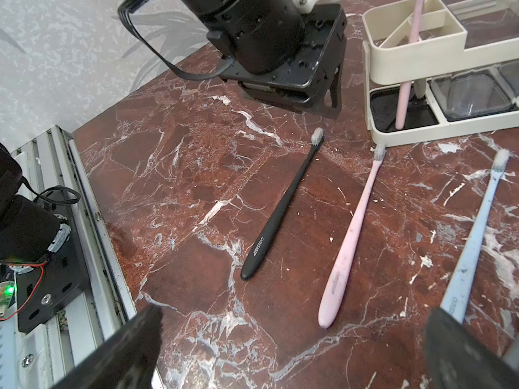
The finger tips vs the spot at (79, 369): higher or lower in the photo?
higher
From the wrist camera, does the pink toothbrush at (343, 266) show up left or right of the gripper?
right
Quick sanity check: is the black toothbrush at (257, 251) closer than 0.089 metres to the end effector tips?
no
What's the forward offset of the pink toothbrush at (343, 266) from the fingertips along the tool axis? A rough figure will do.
11 centimetres
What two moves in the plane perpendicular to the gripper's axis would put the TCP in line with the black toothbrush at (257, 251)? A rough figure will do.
3 centimetres to the left, then 10 centimetres down
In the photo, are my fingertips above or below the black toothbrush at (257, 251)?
below
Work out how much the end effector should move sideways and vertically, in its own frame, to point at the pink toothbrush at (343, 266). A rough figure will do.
4 centimetres to the right, then 9 centimetres down
